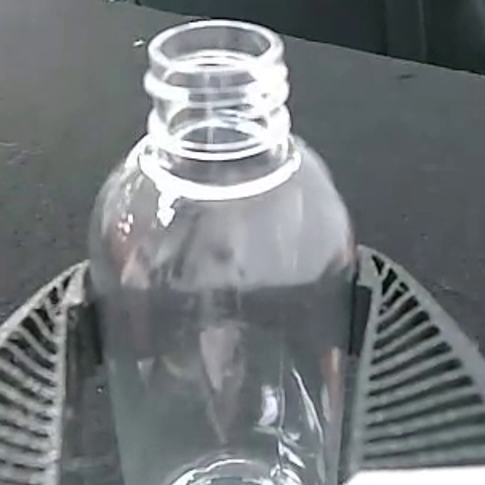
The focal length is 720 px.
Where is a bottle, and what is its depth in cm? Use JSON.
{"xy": [223, 248], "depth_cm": 11.0}
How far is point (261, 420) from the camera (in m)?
0.121
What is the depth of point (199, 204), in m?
0.109
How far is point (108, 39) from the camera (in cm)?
55.8
